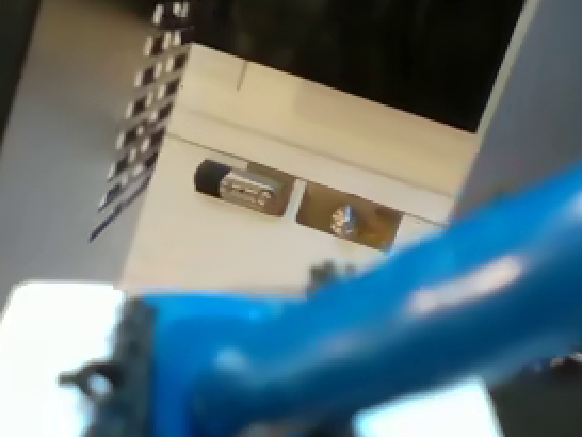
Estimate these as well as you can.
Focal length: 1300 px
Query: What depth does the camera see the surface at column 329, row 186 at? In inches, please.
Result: Roughly 109 in from the viewpoint.
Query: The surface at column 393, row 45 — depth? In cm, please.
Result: Maybe 266 cm.
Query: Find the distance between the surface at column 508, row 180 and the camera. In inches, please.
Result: Close to 18 in.
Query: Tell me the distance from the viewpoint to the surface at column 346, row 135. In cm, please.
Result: 275 cm or so.
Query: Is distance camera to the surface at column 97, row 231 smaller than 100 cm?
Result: Yes.
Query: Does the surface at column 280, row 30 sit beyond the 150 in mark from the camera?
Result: No.
